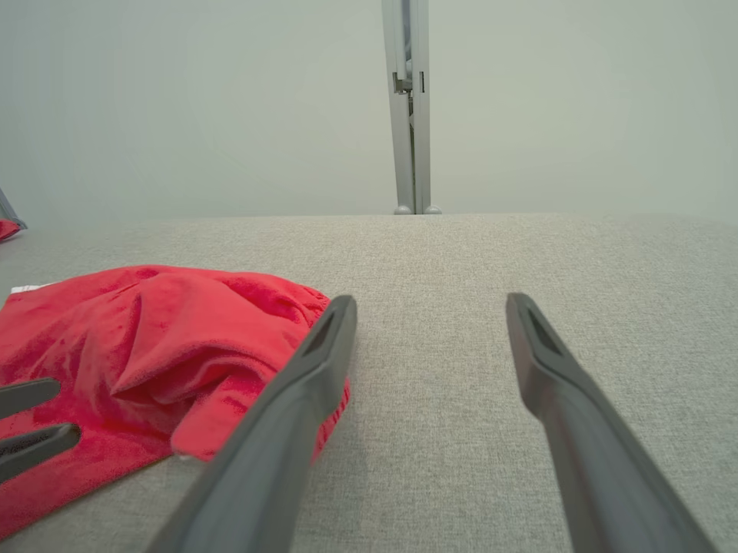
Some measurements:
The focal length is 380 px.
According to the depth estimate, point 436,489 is 188 mm from the camera.
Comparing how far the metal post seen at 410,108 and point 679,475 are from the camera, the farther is the metal post seen at 410,108.
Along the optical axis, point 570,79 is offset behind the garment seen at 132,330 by 425 mm.
